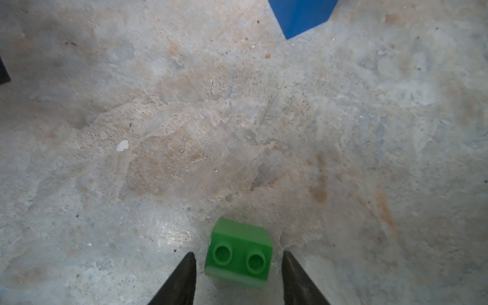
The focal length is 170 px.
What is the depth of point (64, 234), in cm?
12.1
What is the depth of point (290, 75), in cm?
12.1
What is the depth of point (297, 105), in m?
0.119
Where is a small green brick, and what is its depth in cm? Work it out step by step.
Position in the image: (238, 262)
Opposite edges: (209, 245), (270, 260)
Size in pixels = sqrt((270 - 209)^2 + (260 - 245)^2) = 63 px
True size: about 3.2 cm
Distance from the camera = focal length * true size / size in pixels = 170 * 3.2 / 63 = 8.6 cm
